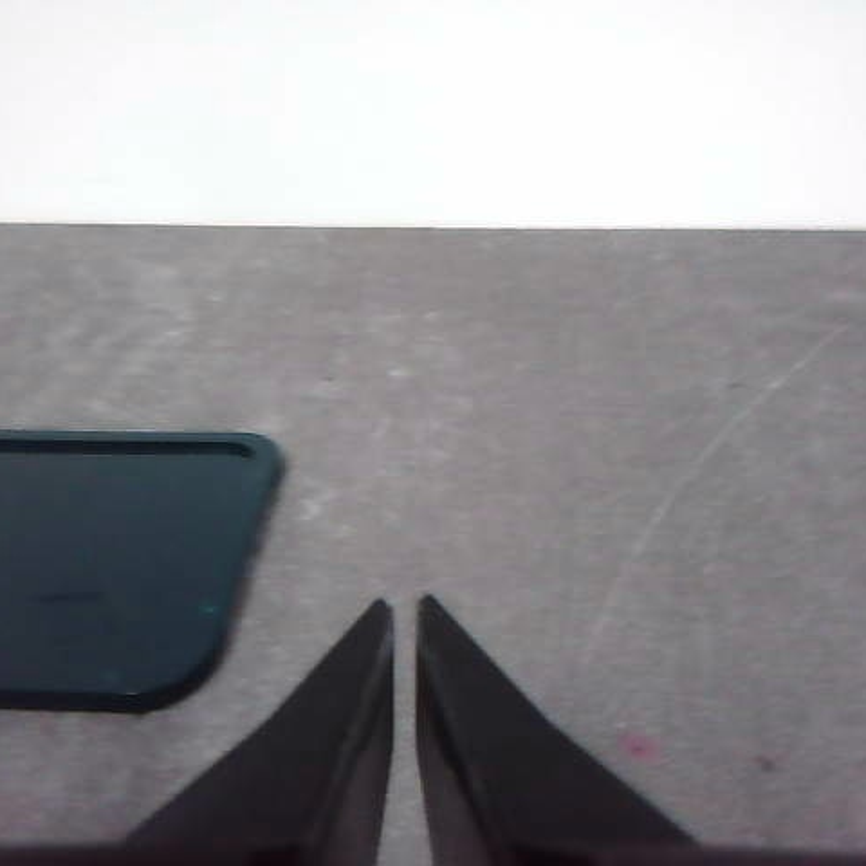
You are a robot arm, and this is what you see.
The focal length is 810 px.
the flat black tray @ (26, 561) distance (gripper tips) = 25 cm.
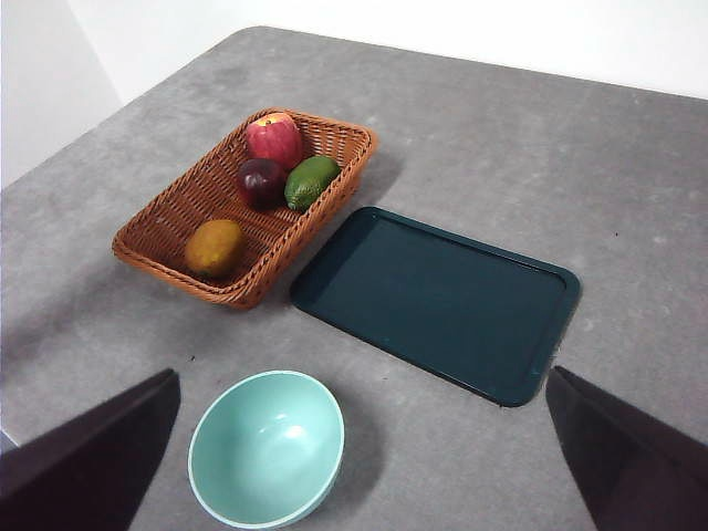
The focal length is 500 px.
the mint bowl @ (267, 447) distance (gripper tips) = 34 cm.
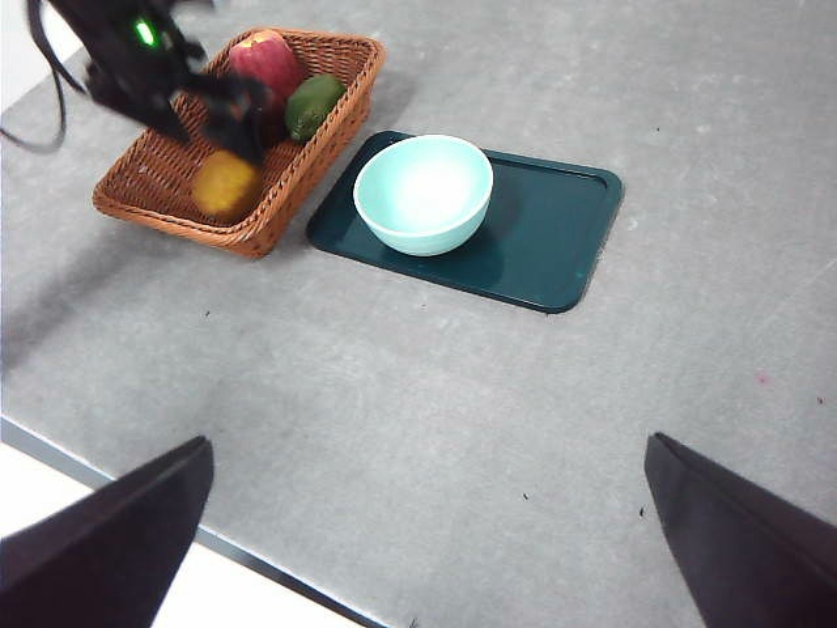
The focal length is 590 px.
the tray @ (549, 236) distance (gripper tips) = 42 cm.
